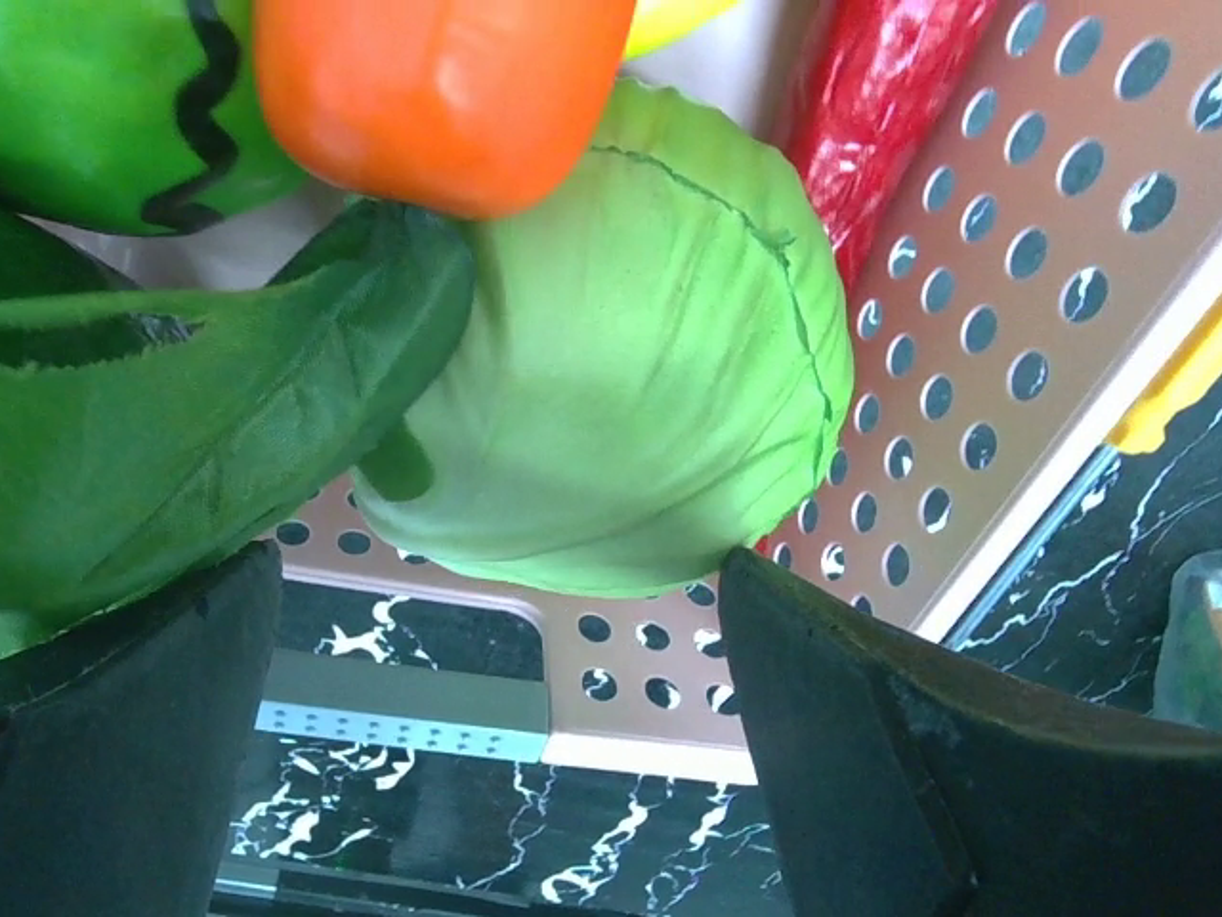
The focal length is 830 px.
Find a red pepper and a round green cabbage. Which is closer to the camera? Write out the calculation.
Red pepper: at (879, 98), depth: about 15.0 cm
Round green cabbage: at (632, 384), depth: about 11.5 cm
Comparison: 11.5 < 15.0
Closer to the camera: round green cabbage
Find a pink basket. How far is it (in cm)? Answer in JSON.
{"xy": [1053, 287], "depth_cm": 13.3}
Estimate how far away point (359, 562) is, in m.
0.198
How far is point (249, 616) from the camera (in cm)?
13.3
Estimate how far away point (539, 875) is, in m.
0.378
